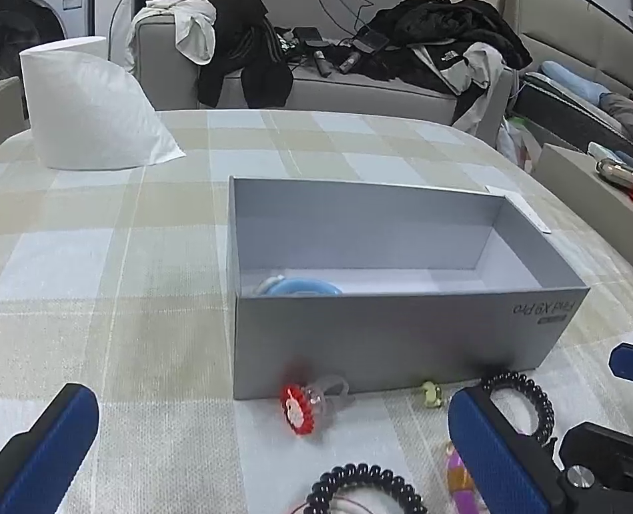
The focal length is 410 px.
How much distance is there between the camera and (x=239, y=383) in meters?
0.168

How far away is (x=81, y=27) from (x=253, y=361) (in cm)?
136.7

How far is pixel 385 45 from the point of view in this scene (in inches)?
52.25

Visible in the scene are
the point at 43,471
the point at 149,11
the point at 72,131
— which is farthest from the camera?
the point at 149,11

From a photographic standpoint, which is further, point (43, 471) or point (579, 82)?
point (579, 82)

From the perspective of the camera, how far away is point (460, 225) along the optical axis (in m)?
0.263

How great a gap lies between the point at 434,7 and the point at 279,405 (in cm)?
163.5

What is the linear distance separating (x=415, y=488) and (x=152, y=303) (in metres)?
0.167

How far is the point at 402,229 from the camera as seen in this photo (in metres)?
0.256

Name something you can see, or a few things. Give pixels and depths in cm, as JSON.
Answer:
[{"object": "grey box", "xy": [398, 349], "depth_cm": 17.4}, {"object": "checked table", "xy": [138, 289], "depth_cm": 22.3}]

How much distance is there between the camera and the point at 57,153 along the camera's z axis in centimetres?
32.4

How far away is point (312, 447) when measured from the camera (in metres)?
0.163

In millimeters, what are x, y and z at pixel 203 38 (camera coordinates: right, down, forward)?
(-299, -616, 1001)

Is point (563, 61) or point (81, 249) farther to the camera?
point (563, 61)

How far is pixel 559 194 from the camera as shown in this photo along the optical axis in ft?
1.584

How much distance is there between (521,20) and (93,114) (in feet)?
7.669

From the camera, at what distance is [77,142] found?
1.052 feet

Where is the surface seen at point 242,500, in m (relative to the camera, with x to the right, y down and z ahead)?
(-0.027, 0.094, 0.137)
